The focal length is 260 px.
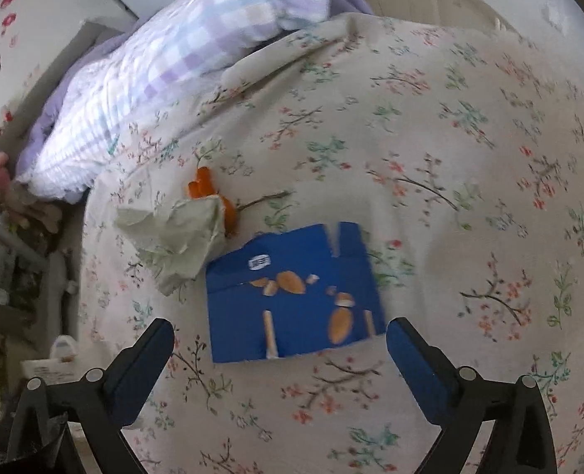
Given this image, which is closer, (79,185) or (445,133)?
(445,133)

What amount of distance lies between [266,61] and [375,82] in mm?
100

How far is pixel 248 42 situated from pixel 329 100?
0.094 meters

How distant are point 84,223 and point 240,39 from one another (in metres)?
0.351

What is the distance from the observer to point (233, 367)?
15.3cm

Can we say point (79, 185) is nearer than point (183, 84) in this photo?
No

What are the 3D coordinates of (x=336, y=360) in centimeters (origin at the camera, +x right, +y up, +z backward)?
(2.6, -7.0, -13.2)

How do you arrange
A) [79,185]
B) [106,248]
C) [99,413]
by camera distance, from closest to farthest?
[99,413] → [106,248] → [79,185]

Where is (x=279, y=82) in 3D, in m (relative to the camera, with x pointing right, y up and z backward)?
(-0.010, 0.150, -0.215)

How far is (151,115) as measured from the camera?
242mm

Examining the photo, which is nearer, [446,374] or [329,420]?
[446,374]

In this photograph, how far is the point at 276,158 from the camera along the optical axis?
0.200 metres

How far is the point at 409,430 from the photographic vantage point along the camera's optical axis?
0.332 ft

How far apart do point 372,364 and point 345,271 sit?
0.055 m

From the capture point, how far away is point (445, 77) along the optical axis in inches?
6.71

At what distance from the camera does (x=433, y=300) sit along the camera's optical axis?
127 millimetres

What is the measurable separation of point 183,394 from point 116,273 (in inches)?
6.25

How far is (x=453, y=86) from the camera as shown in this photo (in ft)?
0.543

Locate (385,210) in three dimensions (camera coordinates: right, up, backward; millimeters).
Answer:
(59, 17, -154)

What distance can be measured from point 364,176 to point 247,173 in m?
0.096

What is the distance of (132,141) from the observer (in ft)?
0.864

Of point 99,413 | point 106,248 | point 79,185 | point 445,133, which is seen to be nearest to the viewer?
point 99,413

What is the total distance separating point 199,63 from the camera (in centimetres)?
19.1
